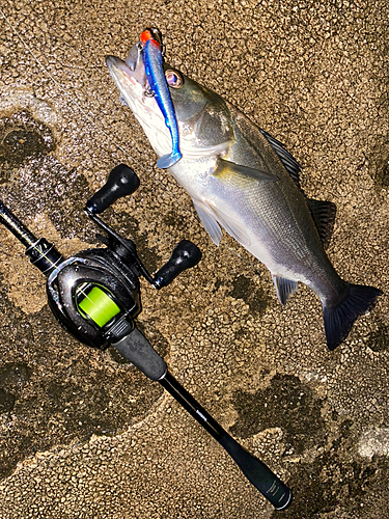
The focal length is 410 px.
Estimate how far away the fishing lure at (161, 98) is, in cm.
35.6
